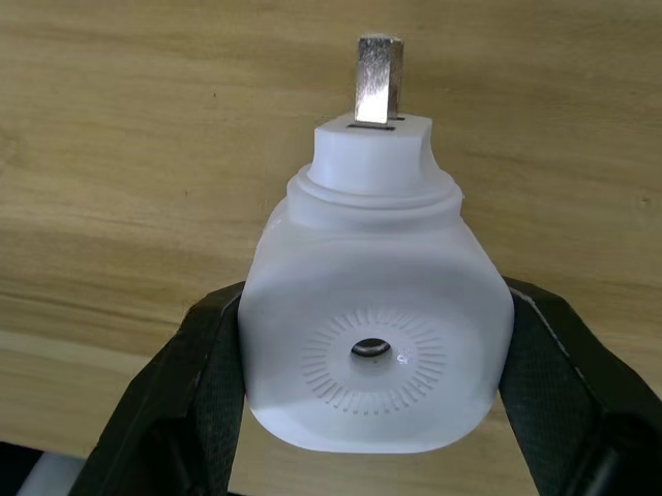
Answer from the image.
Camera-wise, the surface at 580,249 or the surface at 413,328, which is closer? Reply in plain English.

Between the surface at 580,249 and the surface at 413,328, the one closer to the camera is the surface at 413,328.

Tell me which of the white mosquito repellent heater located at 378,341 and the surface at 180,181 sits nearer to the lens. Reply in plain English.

Of the white mosquito repellent heater located at 378,341 and the surface at 180,181, the one in front from the camera's view is the white mosquito repellent heater located at 378,341.

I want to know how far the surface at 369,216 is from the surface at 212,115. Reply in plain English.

Taking depth into account, the surface at 369,216 and the surface at 212,115 are 7.1 centimeters apart.

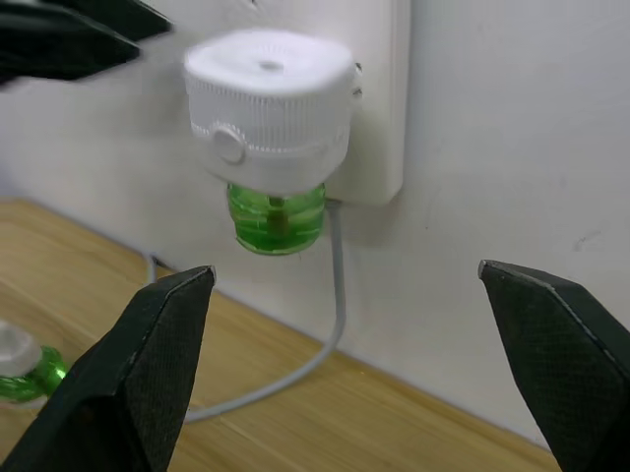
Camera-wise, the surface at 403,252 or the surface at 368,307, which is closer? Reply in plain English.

Between the surface at 403,252 and the surface at 368,307, the one closer to the camera is the surface at 403,252.

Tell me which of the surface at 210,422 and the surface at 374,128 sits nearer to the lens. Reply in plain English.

Of the surface at 210,422 and the surface at 374,128, the one in front from the camera's view is the surface at 374,128.

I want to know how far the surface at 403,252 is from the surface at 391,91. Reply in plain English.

Taking depth into account, the surface at 403,252 and the surface at 391,91 are 9.3 centimeters apart.

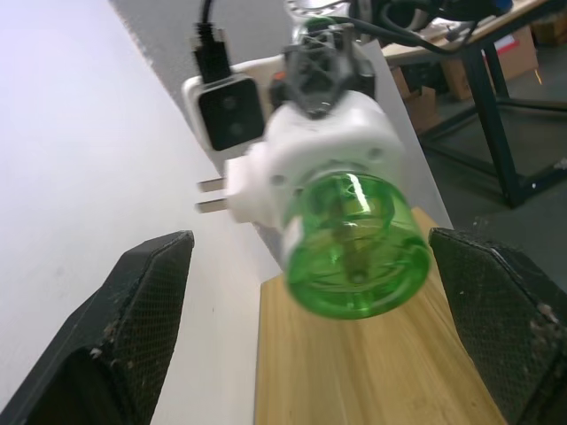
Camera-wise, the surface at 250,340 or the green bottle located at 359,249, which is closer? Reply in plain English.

Between the surface at 250,340 and the green bottle located at 359,249, the one closer to the camera is the green bottle located at 359,249.

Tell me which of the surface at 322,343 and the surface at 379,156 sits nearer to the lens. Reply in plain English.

Of the surface at 322,343 and the surface at 379,156, the one in front from the camera's view is the surface at 379,156.

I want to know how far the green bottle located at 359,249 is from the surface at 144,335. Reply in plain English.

Taking depth into account, the green bottle located at 359,249 and the surface at 144,335 are 6.7 centimeters apart.

